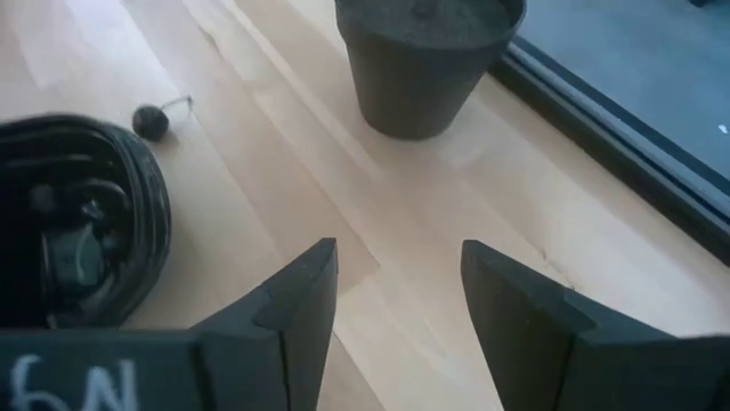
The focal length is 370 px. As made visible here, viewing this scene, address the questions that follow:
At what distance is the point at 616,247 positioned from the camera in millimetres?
256

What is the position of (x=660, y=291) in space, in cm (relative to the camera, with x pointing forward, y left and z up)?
(24.1, -19.4, -5.6)

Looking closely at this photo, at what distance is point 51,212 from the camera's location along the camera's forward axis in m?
0.233

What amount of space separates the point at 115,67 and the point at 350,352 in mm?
316

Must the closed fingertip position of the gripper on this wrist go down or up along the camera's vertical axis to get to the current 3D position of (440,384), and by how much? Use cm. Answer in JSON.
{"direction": "down", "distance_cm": 8.0}

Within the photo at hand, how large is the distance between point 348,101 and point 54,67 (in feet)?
0.848

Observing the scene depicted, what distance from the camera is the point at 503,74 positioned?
0.335 m

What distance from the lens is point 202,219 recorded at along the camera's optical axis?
25.1 cm

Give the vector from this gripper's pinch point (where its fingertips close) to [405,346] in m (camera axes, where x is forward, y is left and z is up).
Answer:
(0.106, -0.013, -0.063)

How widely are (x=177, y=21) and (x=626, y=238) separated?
436mm

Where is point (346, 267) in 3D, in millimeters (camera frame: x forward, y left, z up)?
(239, 12, -39)

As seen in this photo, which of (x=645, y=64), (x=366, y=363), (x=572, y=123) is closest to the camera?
(x=366, y=363)

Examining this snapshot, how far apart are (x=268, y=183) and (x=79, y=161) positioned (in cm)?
12.1

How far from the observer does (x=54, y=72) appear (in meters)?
0.317

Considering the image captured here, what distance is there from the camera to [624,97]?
1425 mm

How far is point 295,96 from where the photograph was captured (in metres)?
0.318

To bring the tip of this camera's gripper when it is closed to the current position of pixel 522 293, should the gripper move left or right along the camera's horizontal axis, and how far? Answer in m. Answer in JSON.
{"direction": "right", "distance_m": 0.020}

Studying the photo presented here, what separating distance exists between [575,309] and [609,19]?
2150mm

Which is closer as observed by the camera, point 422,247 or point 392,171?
point 422,247

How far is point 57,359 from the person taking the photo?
3.6cm

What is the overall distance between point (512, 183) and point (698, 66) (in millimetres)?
1895

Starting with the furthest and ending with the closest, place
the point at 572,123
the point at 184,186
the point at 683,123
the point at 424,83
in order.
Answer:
1. the point at 683,123
2. the point at 572,123
3. the point at 184,186
4. the point at 424,83

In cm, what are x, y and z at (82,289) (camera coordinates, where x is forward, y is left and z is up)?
(21.8, 16.8, -4.9)

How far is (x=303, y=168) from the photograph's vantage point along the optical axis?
0.278 meters

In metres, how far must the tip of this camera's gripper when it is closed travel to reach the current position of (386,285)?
0.129

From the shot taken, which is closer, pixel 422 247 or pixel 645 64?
pixel 422 247

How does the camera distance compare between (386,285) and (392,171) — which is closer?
(386,285)
